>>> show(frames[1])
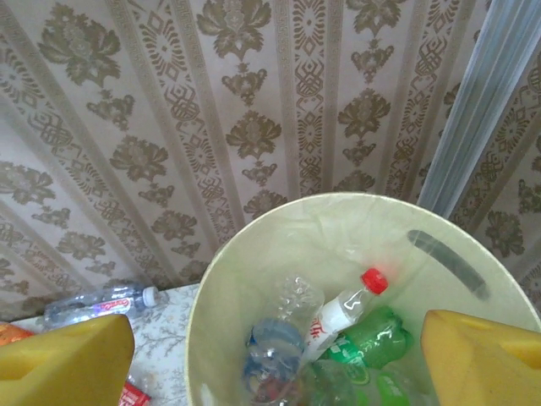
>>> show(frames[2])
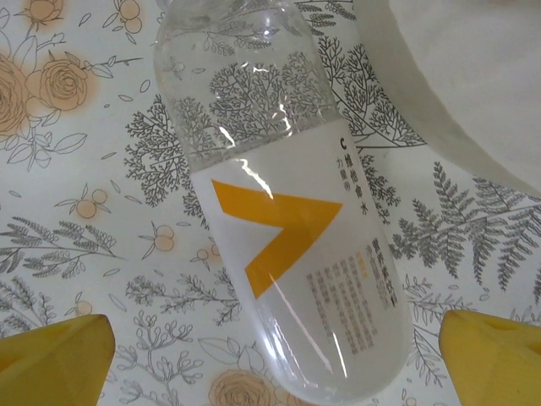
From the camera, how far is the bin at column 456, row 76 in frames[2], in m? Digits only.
0.156
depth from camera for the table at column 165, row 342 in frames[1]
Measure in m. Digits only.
0.545
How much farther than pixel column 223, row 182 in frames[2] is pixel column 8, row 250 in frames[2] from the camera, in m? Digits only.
0.082
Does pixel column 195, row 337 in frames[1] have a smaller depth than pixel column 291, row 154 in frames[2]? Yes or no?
no
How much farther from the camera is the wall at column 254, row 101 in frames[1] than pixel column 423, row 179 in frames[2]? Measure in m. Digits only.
0.205
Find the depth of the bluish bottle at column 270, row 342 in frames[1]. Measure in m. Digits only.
0.374
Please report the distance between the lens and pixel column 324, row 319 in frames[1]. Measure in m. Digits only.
0.391
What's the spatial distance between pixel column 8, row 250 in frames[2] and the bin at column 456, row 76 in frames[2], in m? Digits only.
0.262
